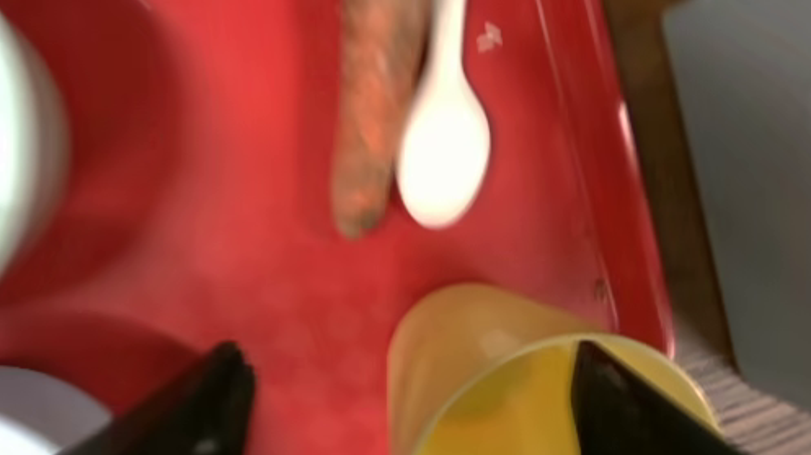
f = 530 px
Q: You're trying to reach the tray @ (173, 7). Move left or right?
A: left
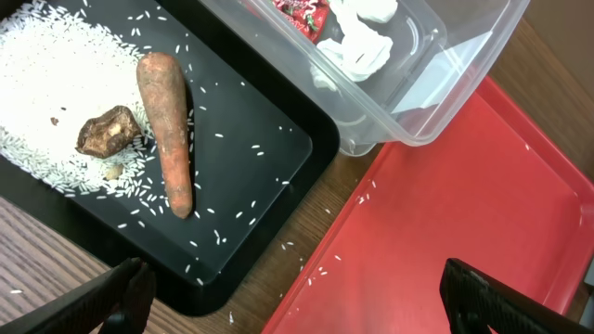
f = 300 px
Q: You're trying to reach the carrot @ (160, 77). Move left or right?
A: left
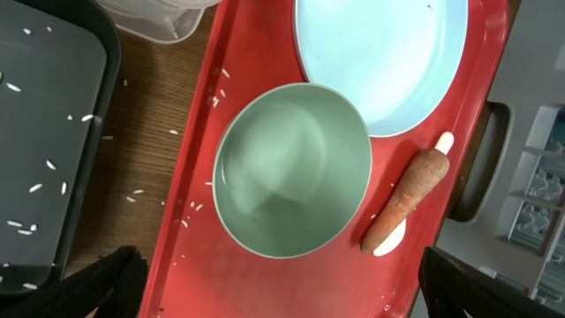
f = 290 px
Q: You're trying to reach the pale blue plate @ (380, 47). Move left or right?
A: right
